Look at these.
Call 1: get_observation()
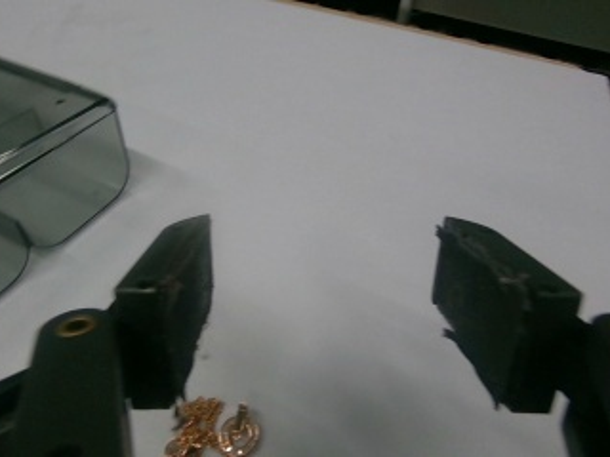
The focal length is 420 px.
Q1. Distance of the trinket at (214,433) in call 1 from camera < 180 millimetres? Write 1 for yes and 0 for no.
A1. 1

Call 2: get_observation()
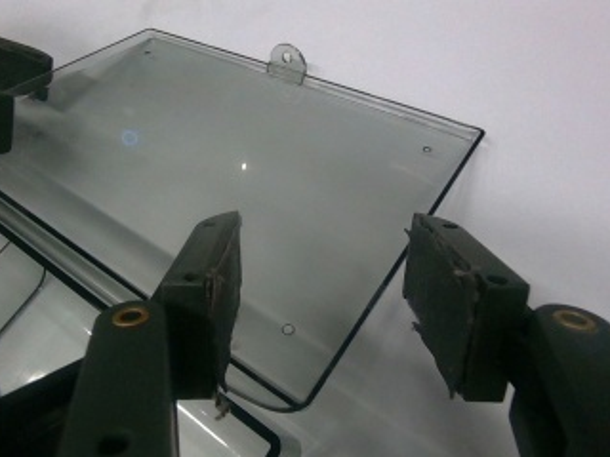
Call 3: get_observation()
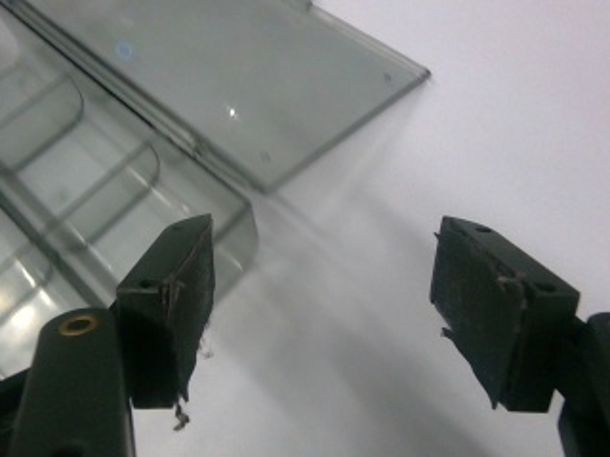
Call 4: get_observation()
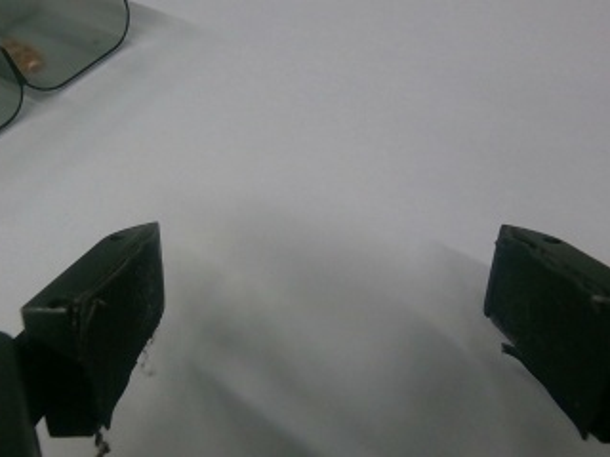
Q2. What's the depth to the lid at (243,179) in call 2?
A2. 169 millimetres

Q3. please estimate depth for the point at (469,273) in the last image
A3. 128 millimetres

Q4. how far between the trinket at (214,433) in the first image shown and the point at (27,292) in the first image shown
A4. 97 millimetres

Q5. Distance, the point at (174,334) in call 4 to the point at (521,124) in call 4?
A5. 151 millimetres

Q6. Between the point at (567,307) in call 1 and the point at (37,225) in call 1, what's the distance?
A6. 180 millimetres

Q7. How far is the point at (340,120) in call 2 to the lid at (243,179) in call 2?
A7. 48 millimetres

